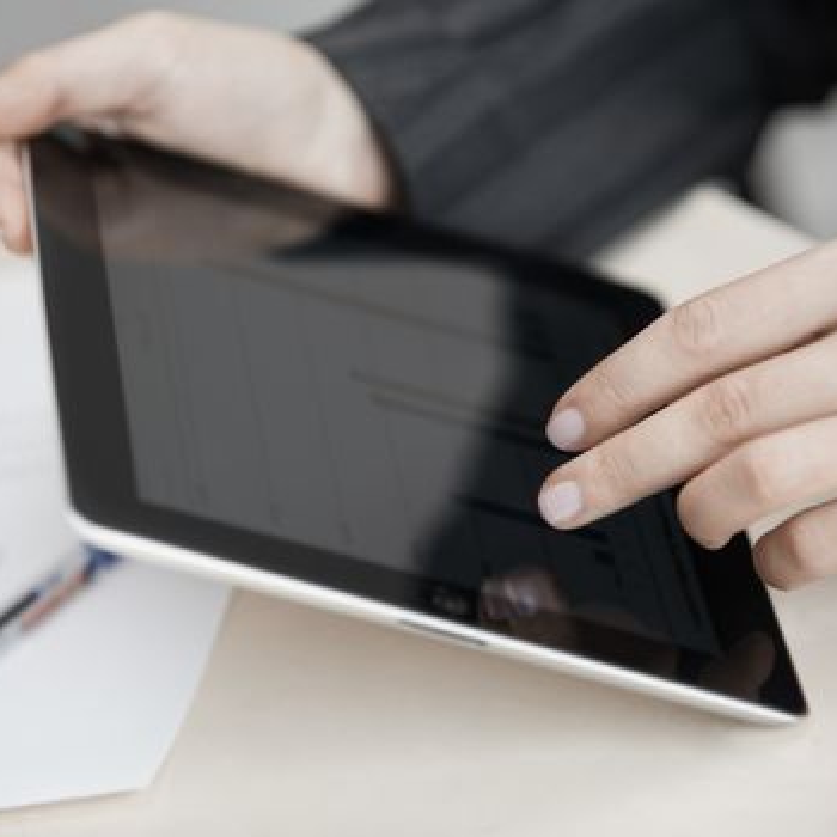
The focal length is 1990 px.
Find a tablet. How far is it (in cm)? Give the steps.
Location: (367, 424)
Endpoints: (37, 223), (804, 704)
Span in the image = sqrt((804 - 37)**2 + (704 - 223)**2) = 905 px
Real span ~ 22.5 cm
Depth = focal length * real span / span in the image = 1990 * 22.5 / 905 = 49.5 cm
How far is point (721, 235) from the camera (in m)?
0.648
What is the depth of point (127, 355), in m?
0.488
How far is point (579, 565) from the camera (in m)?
0.481
